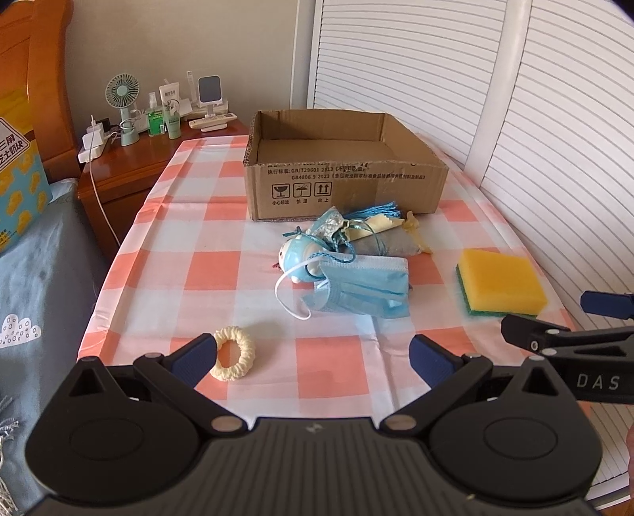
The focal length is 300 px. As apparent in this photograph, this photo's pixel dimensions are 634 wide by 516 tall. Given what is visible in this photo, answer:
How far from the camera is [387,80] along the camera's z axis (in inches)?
26.21

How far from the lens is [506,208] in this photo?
47.6 centimetres

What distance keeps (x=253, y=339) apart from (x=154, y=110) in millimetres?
746

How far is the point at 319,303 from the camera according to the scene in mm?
217

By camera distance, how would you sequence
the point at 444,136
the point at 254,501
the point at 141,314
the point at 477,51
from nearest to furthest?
the point at 254,501 < the point at 141,314 < the point at 477,51 < the point at 444,136

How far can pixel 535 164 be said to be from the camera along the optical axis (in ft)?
1.26

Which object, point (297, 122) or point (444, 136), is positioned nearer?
point (297, 122)

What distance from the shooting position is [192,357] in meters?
0.11

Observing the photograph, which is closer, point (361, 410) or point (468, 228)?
point (361, 410)

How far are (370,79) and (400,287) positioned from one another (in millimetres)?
734

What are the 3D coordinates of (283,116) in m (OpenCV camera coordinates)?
(-0.055, -0.271, 0.485)

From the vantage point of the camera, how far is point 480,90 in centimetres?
45.3

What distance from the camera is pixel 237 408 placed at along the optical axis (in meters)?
0.20

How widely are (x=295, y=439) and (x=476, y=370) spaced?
60 mm

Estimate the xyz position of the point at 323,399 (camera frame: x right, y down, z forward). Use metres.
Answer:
(0.008, 0.101, 0.210)

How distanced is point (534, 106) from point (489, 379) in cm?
51.7

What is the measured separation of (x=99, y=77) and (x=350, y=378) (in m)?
1.06

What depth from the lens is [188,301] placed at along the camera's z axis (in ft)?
0.87

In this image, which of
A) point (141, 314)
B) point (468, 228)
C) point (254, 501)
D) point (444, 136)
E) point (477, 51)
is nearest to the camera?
point (254, 501)

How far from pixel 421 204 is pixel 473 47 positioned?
16.27 inches

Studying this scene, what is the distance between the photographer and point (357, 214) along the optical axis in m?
0.35

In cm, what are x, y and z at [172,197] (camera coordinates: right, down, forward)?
(-20.1, -10.0, 38.1)

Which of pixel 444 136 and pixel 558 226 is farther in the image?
pixel 444 136
